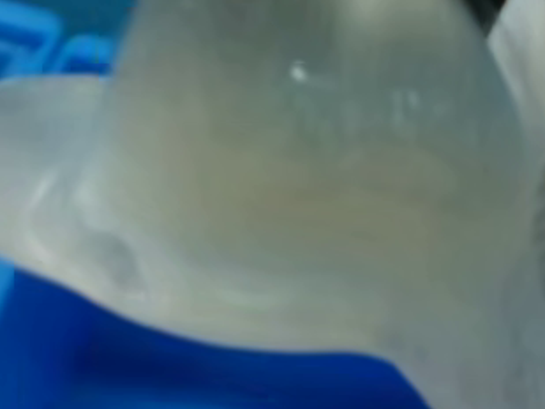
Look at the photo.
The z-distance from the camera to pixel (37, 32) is 10.7 inches.
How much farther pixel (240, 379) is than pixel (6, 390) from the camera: 3.9 inches.
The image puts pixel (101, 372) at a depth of 14.1 inches.
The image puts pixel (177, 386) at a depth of 14.1 inches.
